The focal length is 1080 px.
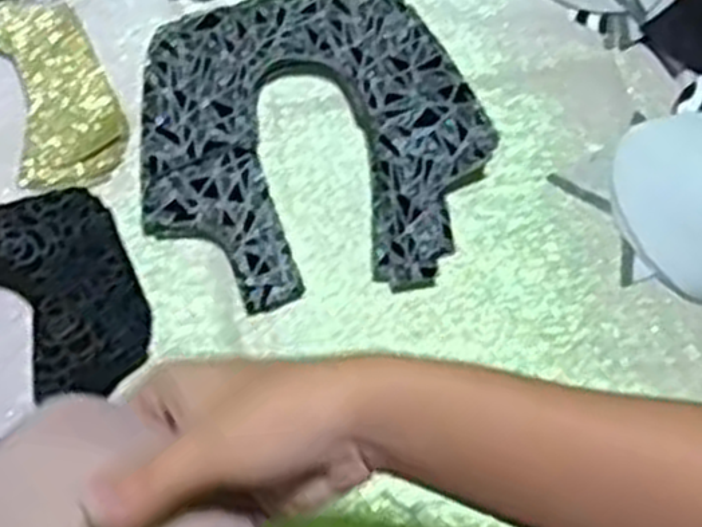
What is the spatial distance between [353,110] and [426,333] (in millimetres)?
142

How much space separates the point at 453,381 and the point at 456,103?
0.906 feet

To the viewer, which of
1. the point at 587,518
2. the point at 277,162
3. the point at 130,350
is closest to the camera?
the point at 587,518

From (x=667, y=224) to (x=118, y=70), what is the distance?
13.53 inches

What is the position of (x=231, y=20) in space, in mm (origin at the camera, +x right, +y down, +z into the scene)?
(-73, -147, 637)

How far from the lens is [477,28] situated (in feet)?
2.242

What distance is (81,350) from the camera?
0.559 meters

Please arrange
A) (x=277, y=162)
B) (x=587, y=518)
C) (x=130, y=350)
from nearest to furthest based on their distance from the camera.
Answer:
(x=587, y=518), (x=130, y=350), (x=277, y=162)

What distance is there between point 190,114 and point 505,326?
21.6 cm

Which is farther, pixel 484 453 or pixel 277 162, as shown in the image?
pixel 277 162

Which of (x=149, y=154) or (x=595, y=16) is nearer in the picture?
(x=149, y=154)

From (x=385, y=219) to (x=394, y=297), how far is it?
4.4 cm

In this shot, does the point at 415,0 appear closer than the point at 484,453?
No

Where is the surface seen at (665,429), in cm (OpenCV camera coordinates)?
(10.7, 5.6, 37.9)

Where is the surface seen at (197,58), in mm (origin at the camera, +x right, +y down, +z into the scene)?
(-91, -122, 628)

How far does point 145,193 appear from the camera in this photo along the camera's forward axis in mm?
606

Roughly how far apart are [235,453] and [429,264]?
248 mm

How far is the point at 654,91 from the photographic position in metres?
0.660

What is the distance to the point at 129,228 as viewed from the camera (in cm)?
60.8

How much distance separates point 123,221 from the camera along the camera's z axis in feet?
2.000

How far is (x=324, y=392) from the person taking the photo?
39.0 cm

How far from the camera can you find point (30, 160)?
635 millimetres

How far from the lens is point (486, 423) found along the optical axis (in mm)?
383
